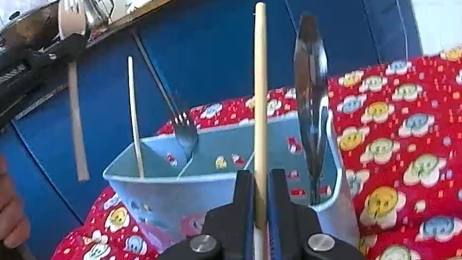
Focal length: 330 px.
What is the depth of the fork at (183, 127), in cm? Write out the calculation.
Real span ≈ 3.5 cm
Endpoints: (176, 112), (194, 149)
Span in the image = sqrt((194 - 176)^2 + (149 - 112)^2) = 41 px
Depth = focal length * real span / span in the image = 330 * 3.5 / 41 = 28.2 cm
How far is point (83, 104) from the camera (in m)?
0.710
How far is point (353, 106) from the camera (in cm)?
40.6
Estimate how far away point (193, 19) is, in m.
0.844
